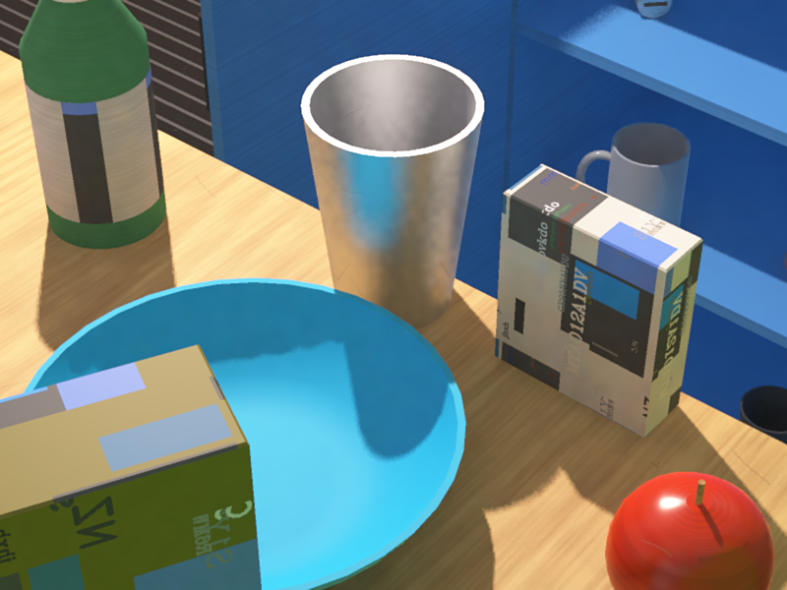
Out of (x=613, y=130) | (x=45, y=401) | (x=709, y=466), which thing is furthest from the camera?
(x=613, y=130)

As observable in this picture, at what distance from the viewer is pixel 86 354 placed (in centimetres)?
66.7

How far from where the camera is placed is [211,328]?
2.270ft

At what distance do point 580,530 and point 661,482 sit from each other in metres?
0.061

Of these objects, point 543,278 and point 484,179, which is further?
point 484,179

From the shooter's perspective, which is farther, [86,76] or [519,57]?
[519,57]

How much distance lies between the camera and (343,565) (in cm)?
60.0

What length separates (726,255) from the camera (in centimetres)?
185.4

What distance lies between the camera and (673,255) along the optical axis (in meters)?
0.622

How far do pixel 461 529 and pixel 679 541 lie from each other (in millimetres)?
102

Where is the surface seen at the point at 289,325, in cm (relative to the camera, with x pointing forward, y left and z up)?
(69.2, 4.4, -1.3)

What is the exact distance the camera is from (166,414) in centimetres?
41.6

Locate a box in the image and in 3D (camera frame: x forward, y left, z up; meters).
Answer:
(595,298), at (0.648, -0.080, -0.001)

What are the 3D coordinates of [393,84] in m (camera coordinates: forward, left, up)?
(0.709, 0.000, 0.091)

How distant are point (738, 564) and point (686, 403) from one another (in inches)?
5.30

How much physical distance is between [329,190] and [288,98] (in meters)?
0.876

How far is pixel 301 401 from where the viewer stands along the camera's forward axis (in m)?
0.682

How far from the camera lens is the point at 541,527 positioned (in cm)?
63.6
